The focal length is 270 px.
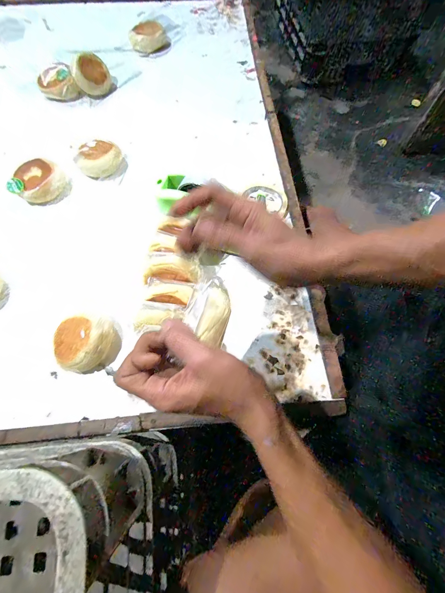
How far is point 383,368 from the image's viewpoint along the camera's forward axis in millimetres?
386

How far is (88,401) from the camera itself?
42.5 centimetres

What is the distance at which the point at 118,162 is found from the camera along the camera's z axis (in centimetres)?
57.5

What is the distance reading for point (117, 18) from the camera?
80.9cm

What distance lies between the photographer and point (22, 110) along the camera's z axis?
2.203 feet

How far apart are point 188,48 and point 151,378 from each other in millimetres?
959

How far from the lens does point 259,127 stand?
2.110 feet

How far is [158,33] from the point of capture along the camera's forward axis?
0.771 metres

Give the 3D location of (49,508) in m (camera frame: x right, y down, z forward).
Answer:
(-0.099, 0.121, 0.155)

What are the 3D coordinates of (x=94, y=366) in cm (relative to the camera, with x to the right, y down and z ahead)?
(-19.5, 10.7, 41.2)

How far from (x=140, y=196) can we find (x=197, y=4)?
774 mm

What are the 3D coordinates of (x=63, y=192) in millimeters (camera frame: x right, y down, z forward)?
(-326, -213, 554)

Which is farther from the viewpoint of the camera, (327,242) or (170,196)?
(170,196)

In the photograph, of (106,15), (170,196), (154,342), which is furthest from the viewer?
(106,15)

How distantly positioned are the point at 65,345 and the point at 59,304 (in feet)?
0.492

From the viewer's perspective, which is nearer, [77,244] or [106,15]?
[77,244]

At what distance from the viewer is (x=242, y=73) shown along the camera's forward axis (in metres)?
0.729

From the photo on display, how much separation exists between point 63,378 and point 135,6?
1.061 metres

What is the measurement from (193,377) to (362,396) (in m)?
0.299

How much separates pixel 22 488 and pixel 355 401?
0.387 m

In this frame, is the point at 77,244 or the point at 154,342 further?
the point at 77,244

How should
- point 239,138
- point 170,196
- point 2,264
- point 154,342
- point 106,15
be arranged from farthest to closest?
point 106,15, point 239,138, point 2,264, point 170,196, point 154,342

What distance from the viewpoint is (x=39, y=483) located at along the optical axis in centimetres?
15.9
